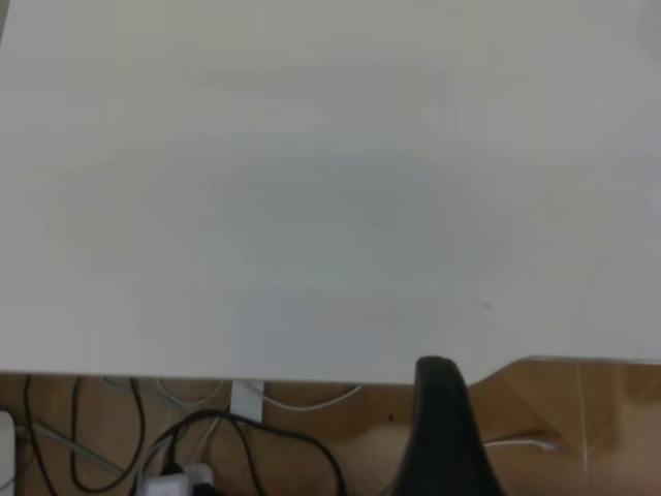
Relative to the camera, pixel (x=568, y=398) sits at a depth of 1.103 m.
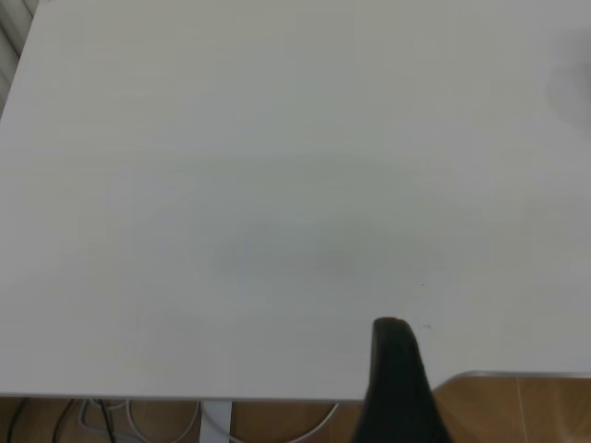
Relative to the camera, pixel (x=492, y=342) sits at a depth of 0.474 m.
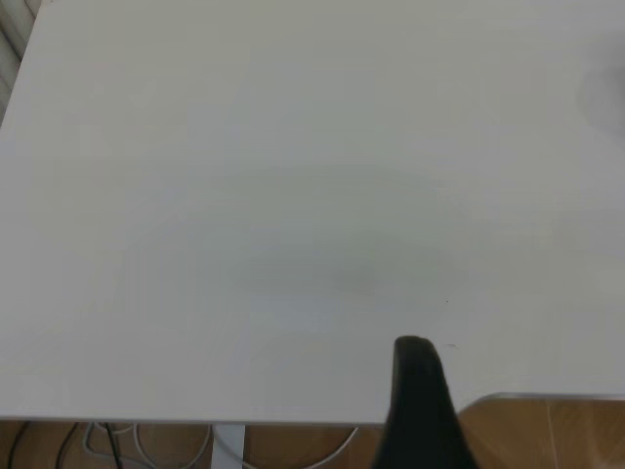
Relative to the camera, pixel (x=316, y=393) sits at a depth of 0.467 m.
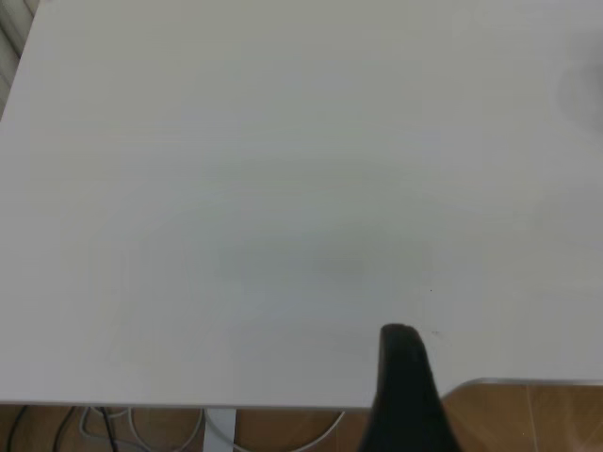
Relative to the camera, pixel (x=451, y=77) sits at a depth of 0.601 m.
